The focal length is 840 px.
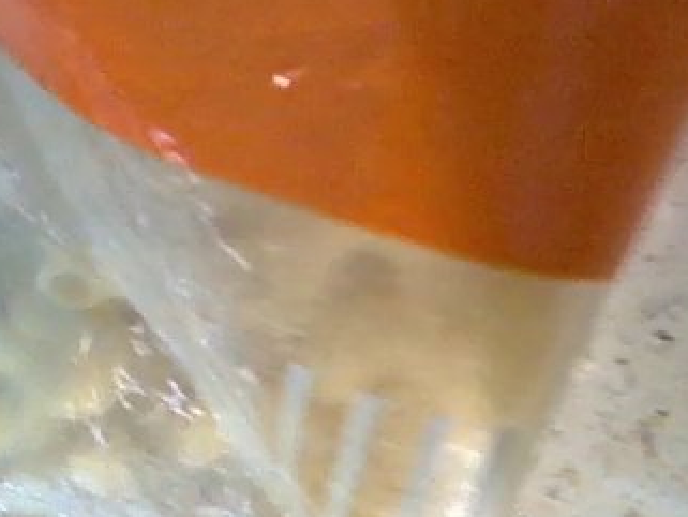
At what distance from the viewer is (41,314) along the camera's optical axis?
10.9 cm

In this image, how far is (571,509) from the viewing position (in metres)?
0.111

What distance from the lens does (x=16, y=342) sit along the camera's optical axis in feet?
0.369

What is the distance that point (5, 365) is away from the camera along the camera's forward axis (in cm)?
11.4

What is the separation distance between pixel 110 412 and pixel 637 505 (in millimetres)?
69

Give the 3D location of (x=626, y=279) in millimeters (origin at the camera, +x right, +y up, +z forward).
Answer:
(34, -3, 101)

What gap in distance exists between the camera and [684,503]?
0.104 metres

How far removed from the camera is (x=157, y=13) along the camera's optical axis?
0.062 m

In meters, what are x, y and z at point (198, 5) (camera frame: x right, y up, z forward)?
(-0.011, 0.019, 0.062)

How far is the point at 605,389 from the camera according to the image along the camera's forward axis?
4.14 inches

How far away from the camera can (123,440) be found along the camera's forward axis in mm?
107

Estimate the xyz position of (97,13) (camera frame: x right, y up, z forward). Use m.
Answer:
(-0.019, 0.018, 0.063)

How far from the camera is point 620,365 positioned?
104 millimetres
